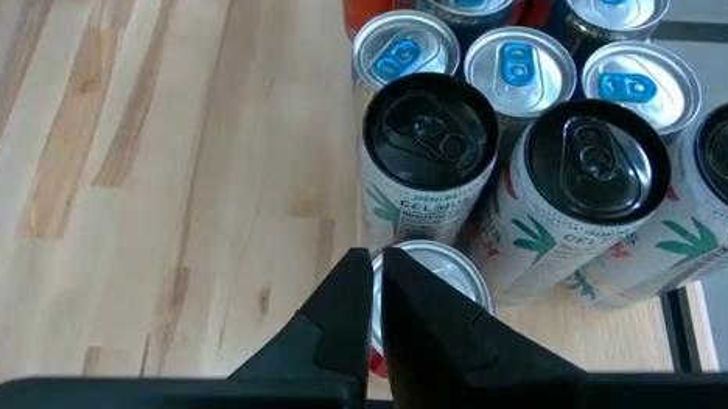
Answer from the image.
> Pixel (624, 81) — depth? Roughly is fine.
Pixel (624, 81) sits about 0.24 m away.
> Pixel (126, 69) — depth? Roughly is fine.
Pixel (126, 69) sits about 0.46 m away.
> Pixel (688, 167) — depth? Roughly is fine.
Pixel (688, 167) sits about 0.20 m away.
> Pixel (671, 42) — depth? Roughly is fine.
Pixel (671, 42) sits about 1.48 m away.
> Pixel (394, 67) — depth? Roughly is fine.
Pixel (394, 67) sits about 0.24 m away.
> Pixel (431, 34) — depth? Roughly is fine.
Pixel (431, 34) sits about 0.25 m away.
